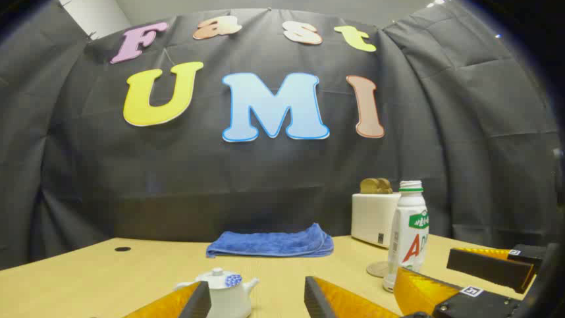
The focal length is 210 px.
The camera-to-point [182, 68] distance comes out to 731 mm.
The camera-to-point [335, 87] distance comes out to 813 mm.
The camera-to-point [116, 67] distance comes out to 688 mm.
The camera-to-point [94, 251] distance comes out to 411 mm.
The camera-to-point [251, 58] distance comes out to 786 mm.
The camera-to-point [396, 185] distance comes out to 767 mm.
